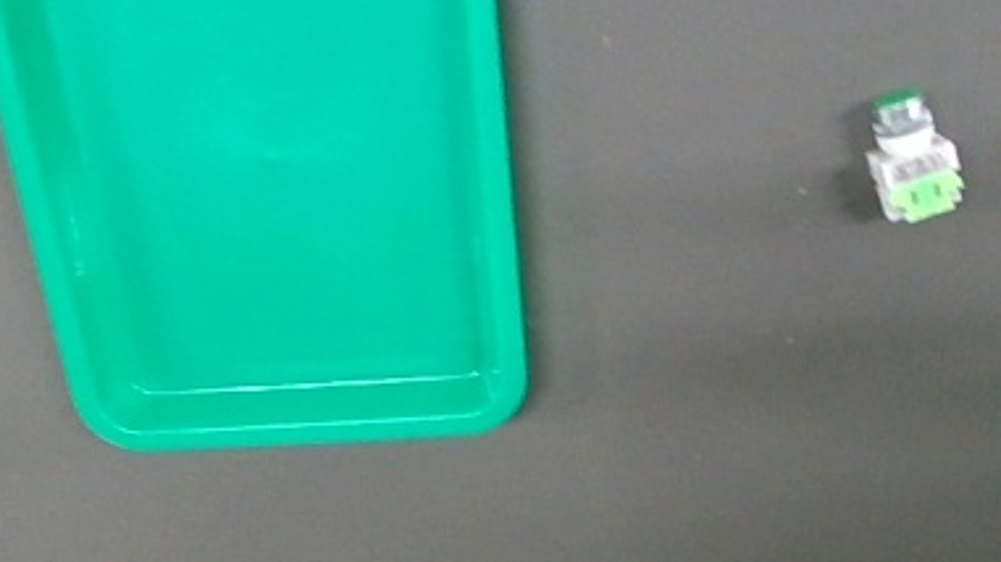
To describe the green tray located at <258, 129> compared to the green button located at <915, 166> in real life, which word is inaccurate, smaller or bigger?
Smaller
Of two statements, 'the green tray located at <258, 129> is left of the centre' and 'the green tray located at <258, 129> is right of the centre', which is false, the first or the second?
The second
